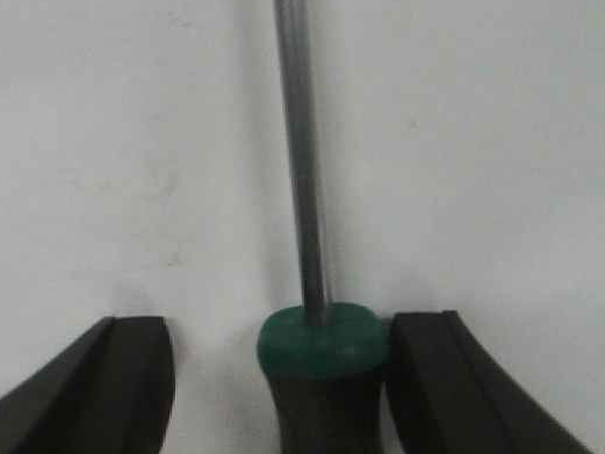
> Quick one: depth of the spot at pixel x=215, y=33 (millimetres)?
117
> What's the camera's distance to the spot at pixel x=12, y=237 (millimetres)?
125
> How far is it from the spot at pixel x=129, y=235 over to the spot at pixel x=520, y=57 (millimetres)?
91
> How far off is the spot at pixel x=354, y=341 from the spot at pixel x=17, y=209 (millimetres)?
78
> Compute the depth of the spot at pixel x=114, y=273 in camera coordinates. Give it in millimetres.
128
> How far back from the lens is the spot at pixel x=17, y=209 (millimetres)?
124
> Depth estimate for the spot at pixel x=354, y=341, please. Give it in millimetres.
107
